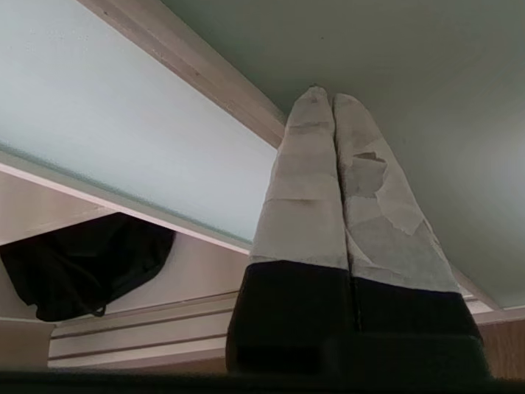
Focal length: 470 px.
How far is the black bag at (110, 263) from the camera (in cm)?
95.8
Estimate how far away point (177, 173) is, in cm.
25.8
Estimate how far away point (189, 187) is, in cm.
27.6
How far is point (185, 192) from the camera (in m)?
0.282
